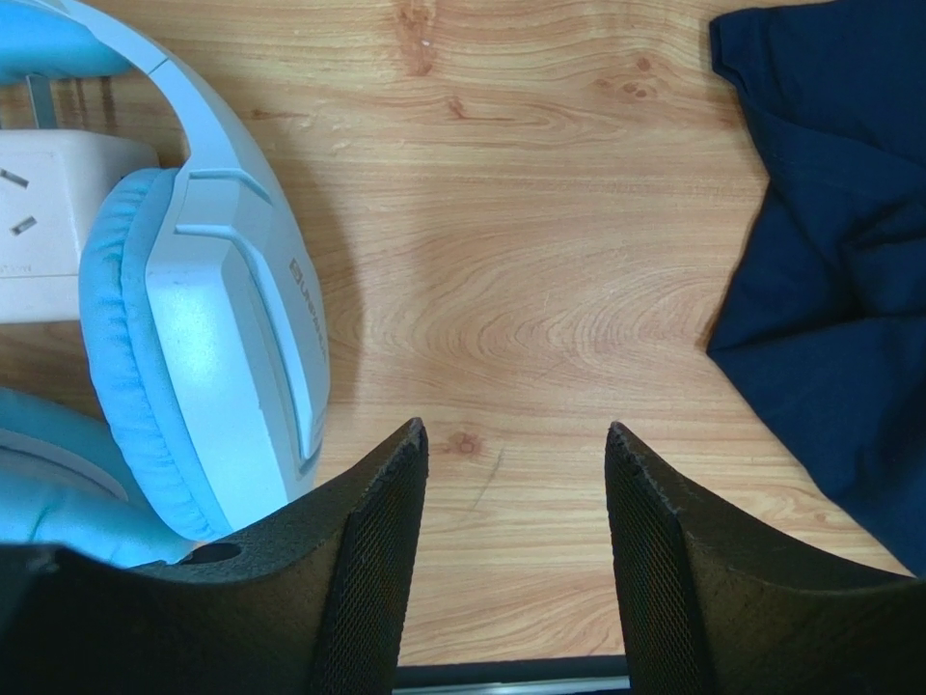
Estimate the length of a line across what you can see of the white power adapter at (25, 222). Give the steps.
Physical span ~ 5.7 cm
Endpoints: (24, 130), (27, 322)
Span in the image = sqrt((27 - 24)**2 + (322 - 130)**2) = 192 px
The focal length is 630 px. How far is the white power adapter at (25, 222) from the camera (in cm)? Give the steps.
Distance = focal length * physical span / span in the image = 630 * 5.7 / 192 = 18.7 cm
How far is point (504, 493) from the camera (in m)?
0.290
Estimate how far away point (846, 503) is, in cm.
30.9
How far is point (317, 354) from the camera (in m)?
0.208
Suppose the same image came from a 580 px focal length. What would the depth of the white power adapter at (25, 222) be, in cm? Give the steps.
Distance = focal length * physical span / span in the image = 580 * 5.7 / 192 = 17.2 cm
